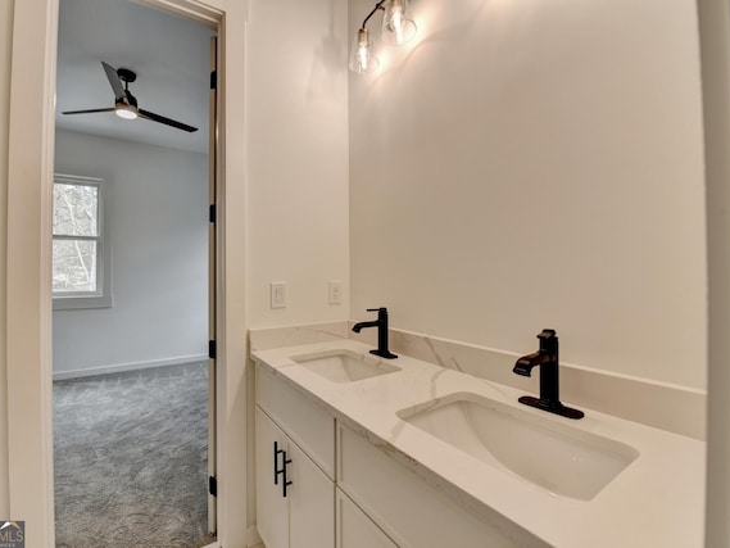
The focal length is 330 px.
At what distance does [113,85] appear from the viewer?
228 centimetres

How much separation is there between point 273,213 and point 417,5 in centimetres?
107

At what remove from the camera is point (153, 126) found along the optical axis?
3.41 metres

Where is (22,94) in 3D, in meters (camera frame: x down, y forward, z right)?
(-0.58, 1.03, -1.10)

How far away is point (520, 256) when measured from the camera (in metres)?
1.06

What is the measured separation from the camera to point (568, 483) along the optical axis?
0.78m

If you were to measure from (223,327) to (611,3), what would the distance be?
1629 millimetres

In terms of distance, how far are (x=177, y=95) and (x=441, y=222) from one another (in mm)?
2894

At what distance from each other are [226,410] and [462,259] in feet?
3.76

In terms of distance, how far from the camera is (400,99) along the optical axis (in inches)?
58.0

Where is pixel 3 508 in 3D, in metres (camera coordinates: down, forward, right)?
(0.75, 1.02, -1.15)

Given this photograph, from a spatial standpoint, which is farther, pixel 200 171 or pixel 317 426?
pixel 200 171

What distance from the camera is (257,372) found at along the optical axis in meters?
1.45

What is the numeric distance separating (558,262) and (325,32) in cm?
159

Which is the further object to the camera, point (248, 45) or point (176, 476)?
point (176, 476)

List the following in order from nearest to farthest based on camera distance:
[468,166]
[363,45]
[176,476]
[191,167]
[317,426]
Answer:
[317,426] < [468,166] < [363,45] < [176,476] < [191,167]

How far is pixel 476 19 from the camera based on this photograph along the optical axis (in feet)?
3.87

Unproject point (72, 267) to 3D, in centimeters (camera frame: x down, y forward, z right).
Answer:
(-7, 354, -320)

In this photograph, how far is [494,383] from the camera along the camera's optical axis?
3.58ft

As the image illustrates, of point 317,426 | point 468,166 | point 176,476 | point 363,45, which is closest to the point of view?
point 317,426

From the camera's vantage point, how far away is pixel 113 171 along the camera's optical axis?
12.2 feet

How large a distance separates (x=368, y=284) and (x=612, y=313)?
990mm

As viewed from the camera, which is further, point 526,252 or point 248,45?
point 248,45
